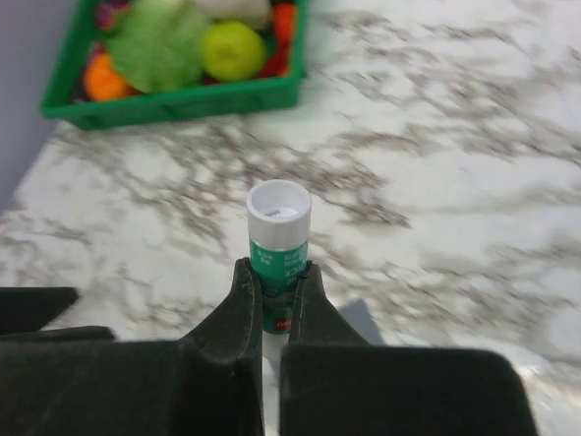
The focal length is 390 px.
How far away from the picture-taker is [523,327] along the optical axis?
1.050 feet

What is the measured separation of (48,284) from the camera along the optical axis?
1.545 feet

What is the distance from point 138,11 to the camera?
1.432 ft

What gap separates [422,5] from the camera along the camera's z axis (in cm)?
45.3

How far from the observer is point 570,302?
12.43 inches

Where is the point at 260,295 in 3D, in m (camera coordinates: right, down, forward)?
(-0.009, 0.022, 0.110)

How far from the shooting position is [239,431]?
0.063m

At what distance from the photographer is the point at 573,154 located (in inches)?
13.88

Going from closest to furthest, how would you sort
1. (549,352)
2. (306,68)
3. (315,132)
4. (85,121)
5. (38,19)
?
(549,352) → (315,132) → (306,68) → (85,121) → (38,19)

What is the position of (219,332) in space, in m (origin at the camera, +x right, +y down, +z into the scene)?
(-0.015, 0.025, 0.084)

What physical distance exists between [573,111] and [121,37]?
48.2cm

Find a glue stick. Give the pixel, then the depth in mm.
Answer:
(277, 247), 116 mm

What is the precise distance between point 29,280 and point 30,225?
0.074 m

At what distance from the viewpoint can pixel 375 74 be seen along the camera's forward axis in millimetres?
440

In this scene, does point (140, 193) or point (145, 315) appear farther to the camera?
point (140, 193)

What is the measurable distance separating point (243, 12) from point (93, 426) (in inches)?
18.74

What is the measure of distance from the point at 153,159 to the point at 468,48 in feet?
1.281

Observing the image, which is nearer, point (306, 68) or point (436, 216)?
point (436, 216)
